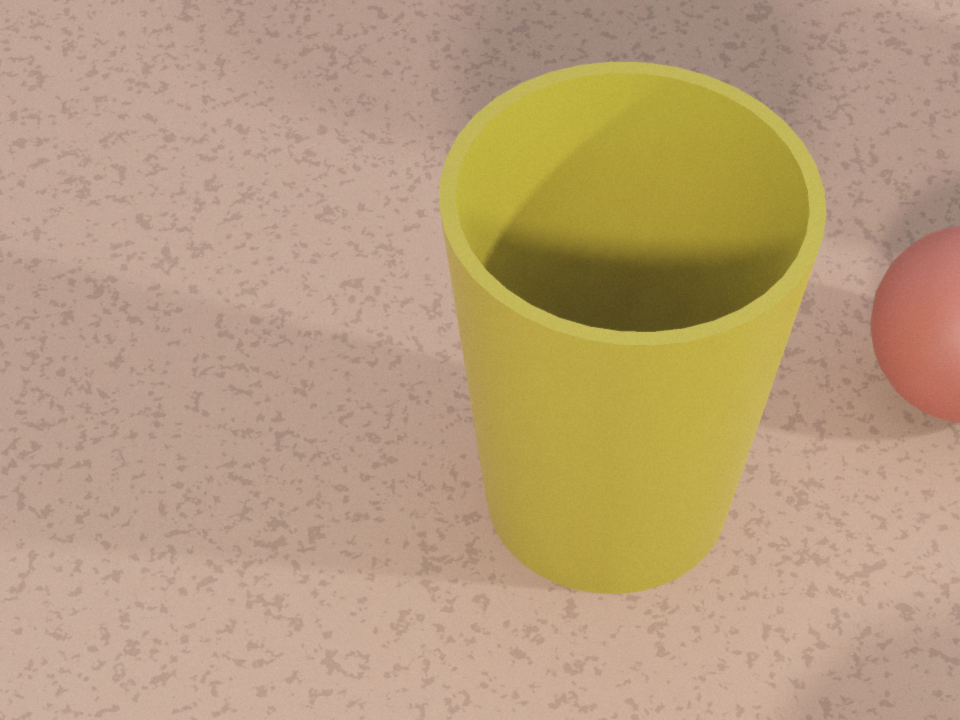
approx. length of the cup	10.3 cm
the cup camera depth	59.8 cm
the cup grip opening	6.4 cm
